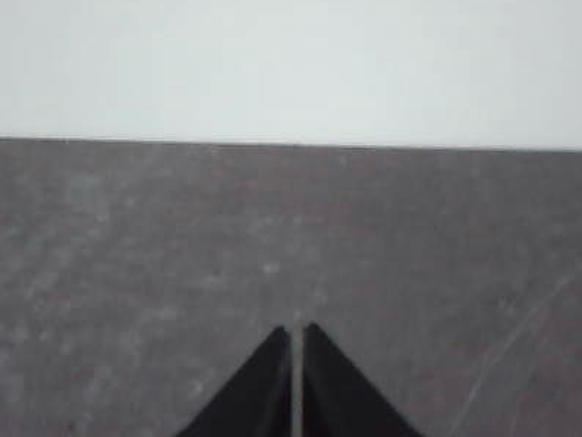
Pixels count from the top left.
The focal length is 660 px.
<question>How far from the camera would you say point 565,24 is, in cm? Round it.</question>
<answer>67 centimetres</answer>
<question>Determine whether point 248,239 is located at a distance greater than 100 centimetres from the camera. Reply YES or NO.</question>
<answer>NO</answer>
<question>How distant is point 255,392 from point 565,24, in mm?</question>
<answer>676 millimetres</answer>
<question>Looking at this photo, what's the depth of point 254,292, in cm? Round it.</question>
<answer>47 centimetres</answer>
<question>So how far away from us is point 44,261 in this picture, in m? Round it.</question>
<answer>0.50 metres</answer>
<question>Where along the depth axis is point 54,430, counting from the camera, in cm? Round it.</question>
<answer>34 centimetres</answer>
